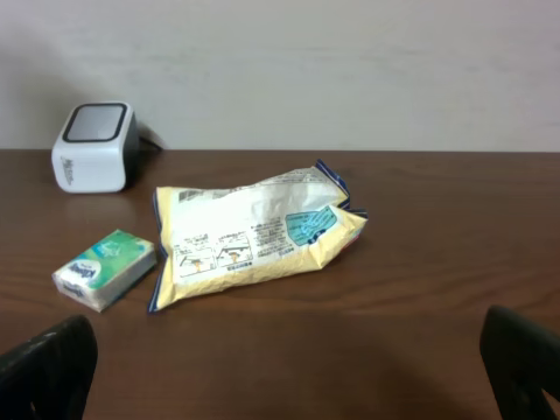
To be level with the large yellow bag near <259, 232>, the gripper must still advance 22.1cm.
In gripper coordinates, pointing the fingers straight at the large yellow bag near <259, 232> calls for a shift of 2.0cm left and 8.6cm down.
